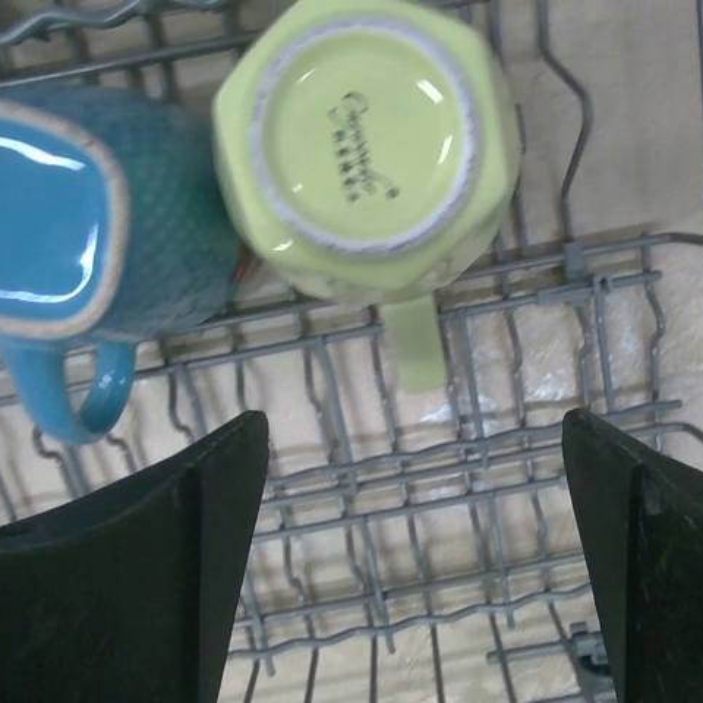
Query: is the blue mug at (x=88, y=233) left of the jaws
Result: yes
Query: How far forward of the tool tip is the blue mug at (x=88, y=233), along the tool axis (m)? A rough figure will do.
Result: I'd say 0.02 metres.
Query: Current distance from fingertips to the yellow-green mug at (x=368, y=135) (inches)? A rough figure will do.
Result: Estimated at 3 inches.
